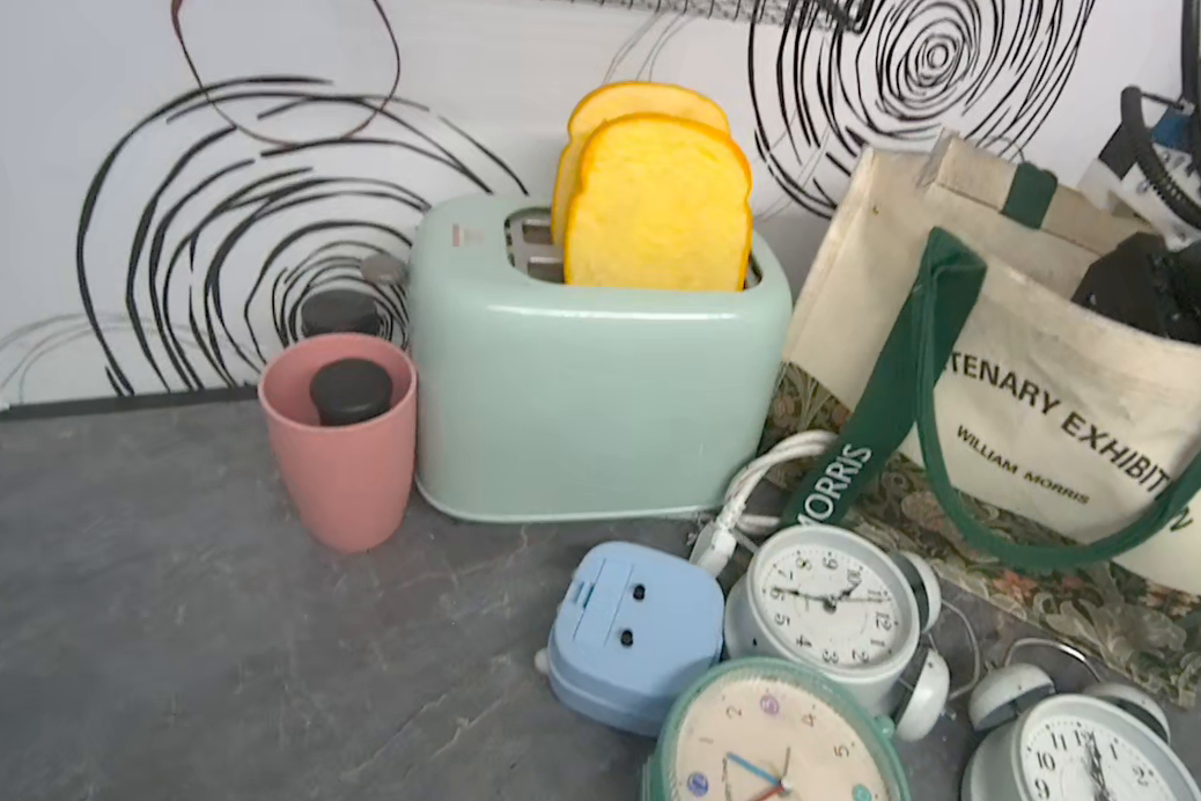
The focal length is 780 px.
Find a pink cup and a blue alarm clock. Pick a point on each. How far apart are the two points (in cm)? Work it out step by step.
Pink cup: pixel (348, 468), depth ~ 41.3 cm
Blue alarm clock: pixel (633, 641), depth ~ 41.5 cm
Difference across the image ~ 17.5 cm
Depth difference = 41.5 - 41.3 = 0.2 cm
Straight-line distance = sqrt(difference across the image**2 + depth difference**2) = sqrt(17.5**2 + 0.2**2) = 17.5 cm
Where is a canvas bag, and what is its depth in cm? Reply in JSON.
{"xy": [1135, 443], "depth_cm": 39.4}
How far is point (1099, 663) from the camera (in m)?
0.52
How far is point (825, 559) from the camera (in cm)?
48.2
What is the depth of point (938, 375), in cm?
44.4
